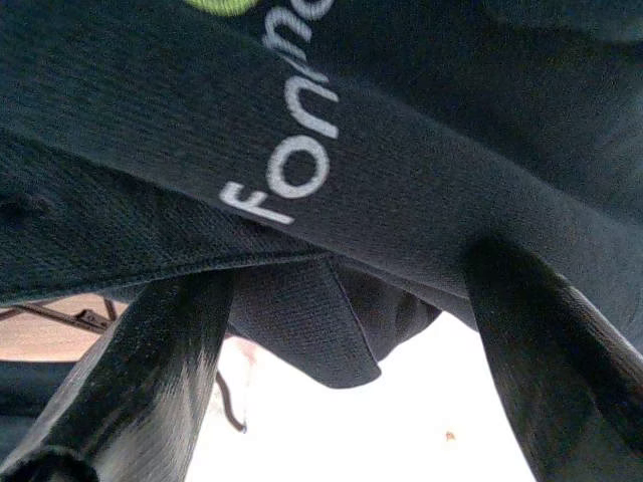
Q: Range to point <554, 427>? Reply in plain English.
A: The distance from the camera to point <554, 427> is 6.4 centimeters.
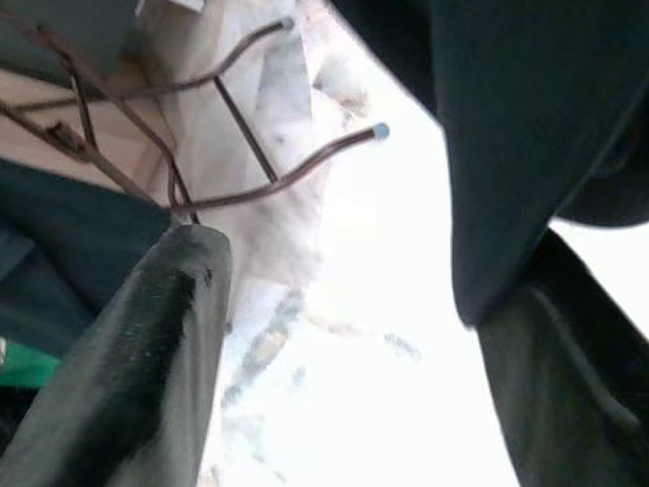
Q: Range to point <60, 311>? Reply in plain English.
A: The distance from the camera to point <60, 311> is 64.1 centimeters.
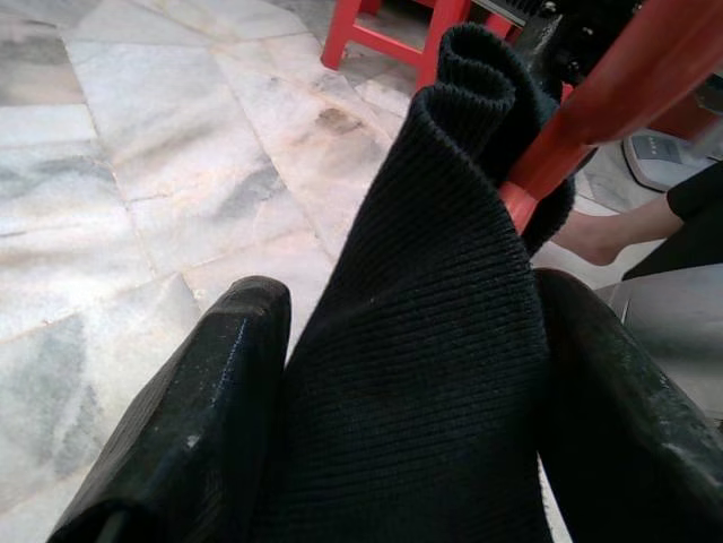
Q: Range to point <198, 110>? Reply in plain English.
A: The distance from the camera to point <198, 110> is 104.8 centimeters.
